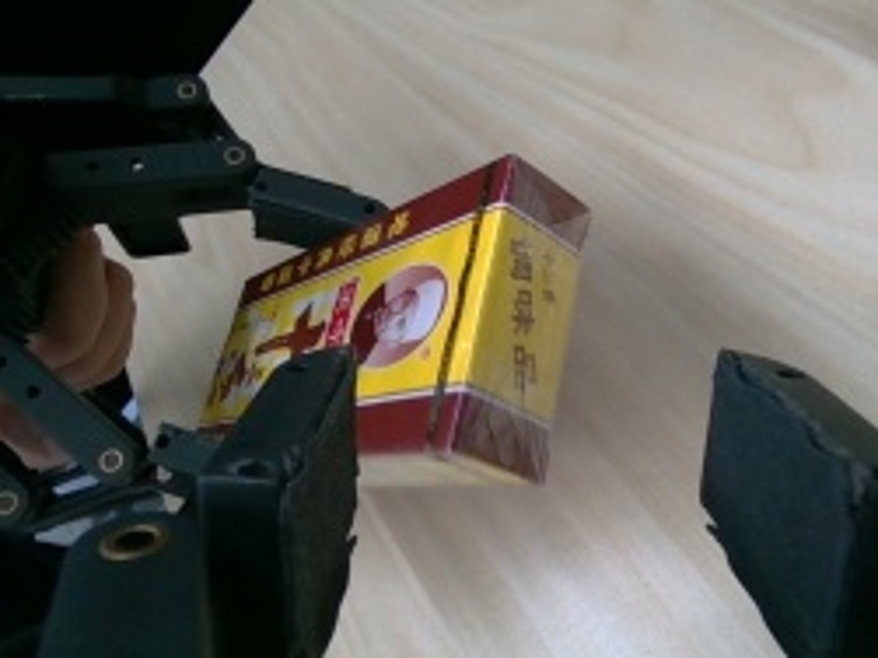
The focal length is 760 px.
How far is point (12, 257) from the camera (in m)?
0.177
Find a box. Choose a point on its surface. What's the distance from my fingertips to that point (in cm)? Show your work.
Where the fingertips would meet: at (517, 405), depth ≈ 11.2 cm
Box: at (439, 285), depth ≈ 14.5 cm
Ahead = object depth - fingertip depth = 14.5 - 11.2 = 3.3 cm
Right of the fingertips ≈ -1.2 cm
Down from the fingertips ≈ -2.0 cm
Distance = √(ahead² + right² + down²) = √(3.3² + (-1.2)² + (-2.0)²) = 4.0 cm
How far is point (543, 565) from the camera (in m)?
0.193
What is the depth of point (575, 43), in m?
0.255
